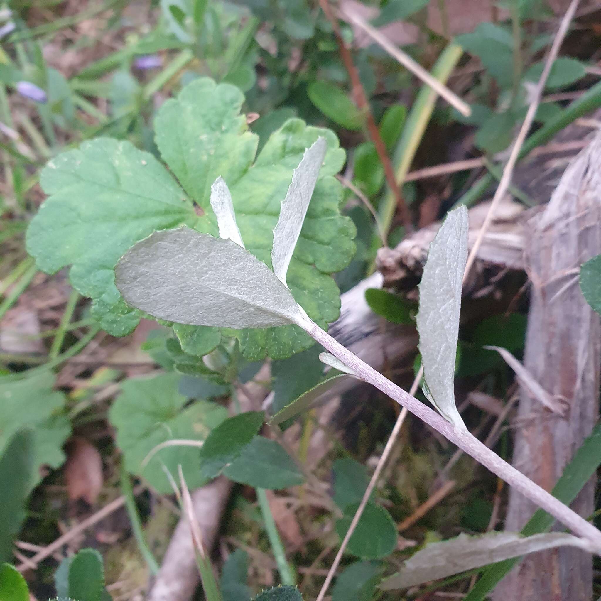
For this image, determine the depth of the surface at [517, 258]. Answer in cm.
Estimated at 17.2 centimetres.

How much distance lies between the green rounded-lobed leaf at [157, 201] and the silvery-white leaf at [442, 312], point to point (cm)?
Approximately 7.6 centimetres.

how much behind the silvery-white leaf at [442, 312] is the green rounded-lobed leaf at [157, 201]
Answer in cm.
It's 3.8 centimetres deeper.

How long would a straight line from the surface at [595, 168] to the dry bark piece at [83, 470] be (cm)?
approx 19.0 centimetres

